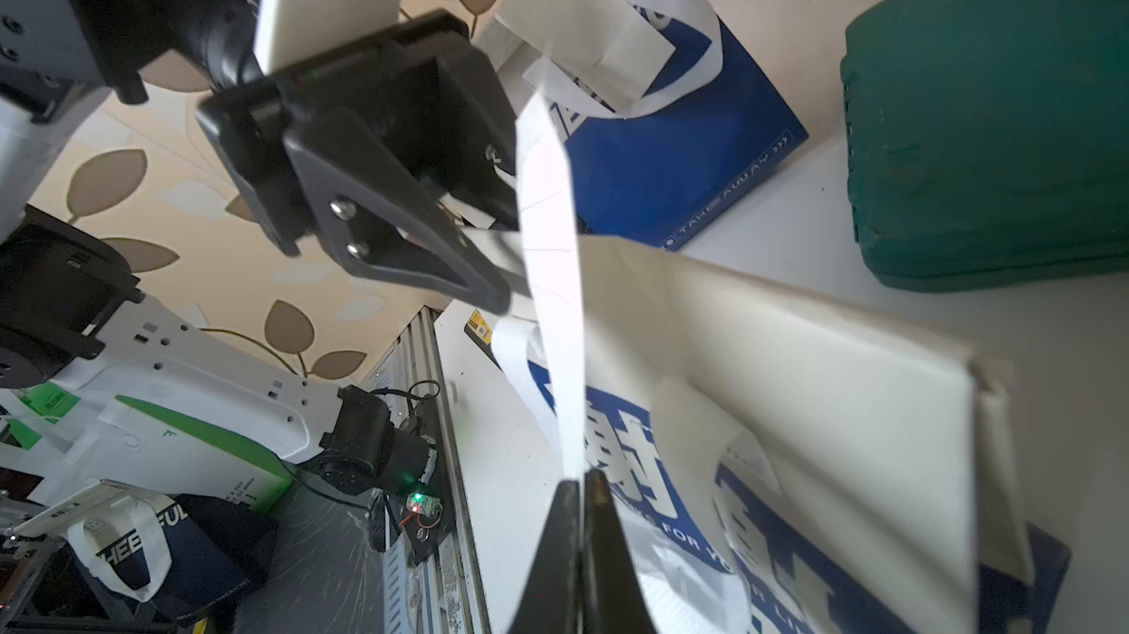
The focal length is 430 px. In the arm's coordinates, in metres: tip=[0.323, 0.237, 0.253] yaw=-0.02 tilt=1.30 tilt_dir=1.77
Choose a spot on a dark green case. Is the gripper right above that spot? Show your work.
Dark green case: pixel (1011, 70)
Spot straight below the gripper: (850, 619)
Error right in the picture: about 0.202 m
Error up in the picture: about 0.234 m
Picture right, in the arm's axes = (cos(yaw), sin(yaw)) = (cos(-0.02), sin(-0.02)) = (1.000, -0.020)
Picture up, in the arm's axes = (-sin(yaw), cos(yaw)) = (0.020, 1.000)
Move = error right * picture right + error up * picture up = 0.202 * (1.000, -0.020) + 0.234 * (0.020, 1.000) = (0.207, 0.230) m
New position = tip + move = (0.323, 0.237) + (0.207, 0.230) = (0.530, 0.467) m
Length of the move = sqrt(0.207^2 + 0.230^2) = 0.309 m
Lined up (within 0.02 m)? 0.309 >= 0.02, so no
